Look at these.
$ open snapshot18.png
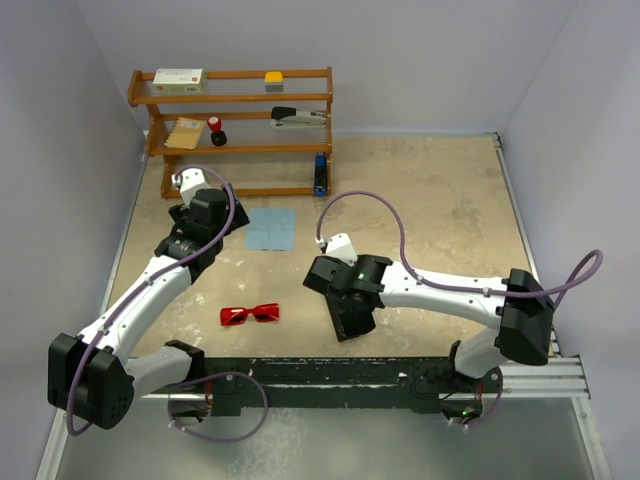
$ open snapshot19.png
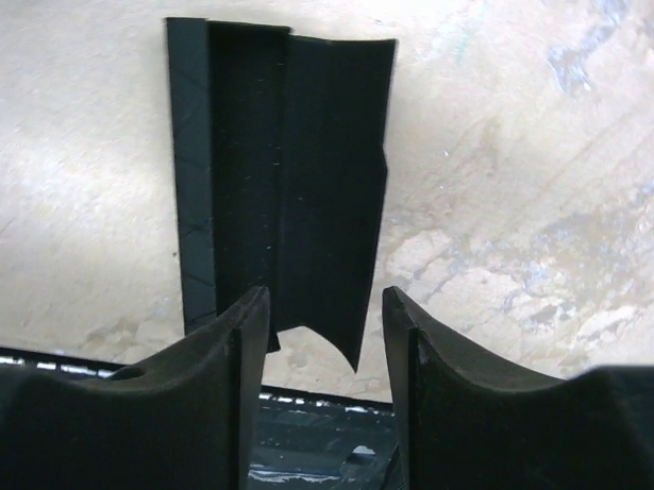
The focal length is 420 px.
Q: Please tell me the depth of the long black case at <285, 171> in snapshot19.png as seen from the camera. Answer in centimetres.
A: 22.5 centimetres
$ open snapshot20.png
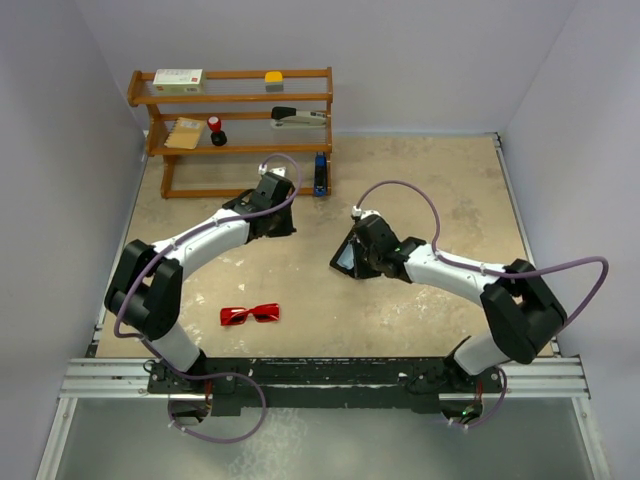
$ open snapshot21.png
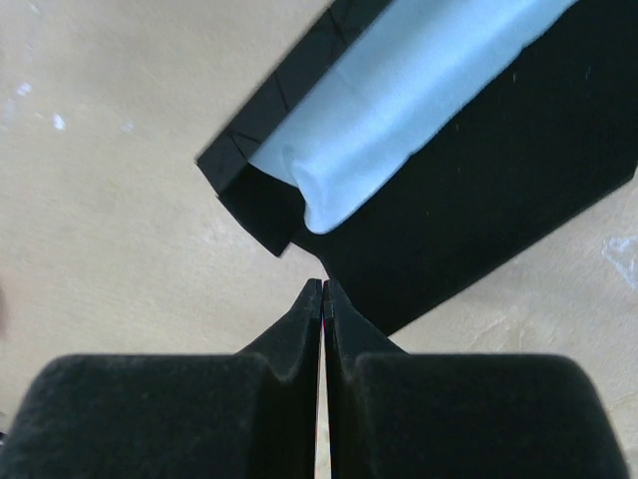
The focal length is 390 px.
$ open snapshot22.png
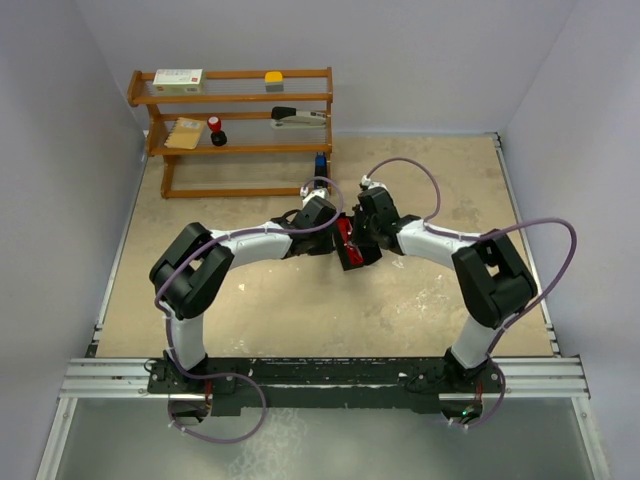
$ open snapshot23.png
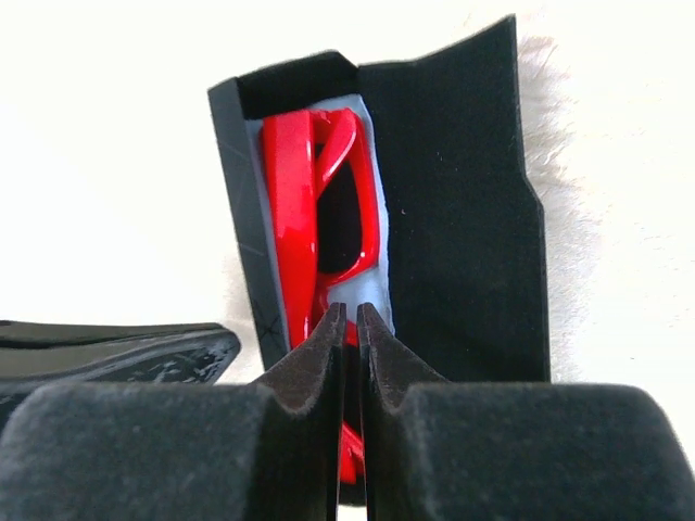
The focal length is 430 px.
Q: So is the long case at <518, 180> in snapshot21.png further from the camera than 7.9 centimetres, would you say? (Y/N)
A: Y
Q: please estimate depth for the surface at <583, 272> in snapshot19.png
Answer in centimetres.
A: 29.9 centimetres
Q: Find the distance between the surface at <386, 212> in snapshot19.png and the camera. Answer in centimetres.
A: 24.9 centimetres
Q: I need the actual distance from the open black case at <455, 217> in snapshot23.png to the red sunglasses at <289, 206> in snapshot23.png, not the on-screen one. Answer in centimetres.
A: 5.5 centimetres
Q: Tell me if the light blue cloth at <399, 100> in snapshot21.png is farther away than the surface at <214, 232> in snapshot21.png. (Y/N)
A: N
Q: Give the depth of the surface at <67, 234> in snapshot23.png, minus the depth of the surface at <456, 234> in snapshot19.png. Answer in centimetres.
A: -4.7 centimetres
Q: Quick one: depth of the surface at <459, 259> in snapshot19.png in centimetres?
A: 27.2 centimetres
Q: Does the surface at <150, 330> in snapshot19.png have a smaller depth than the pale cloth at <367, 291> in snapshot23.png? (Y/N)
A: N
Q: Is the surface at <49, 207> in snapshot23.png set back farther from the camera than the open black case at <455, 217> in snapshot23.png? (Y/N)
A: Y
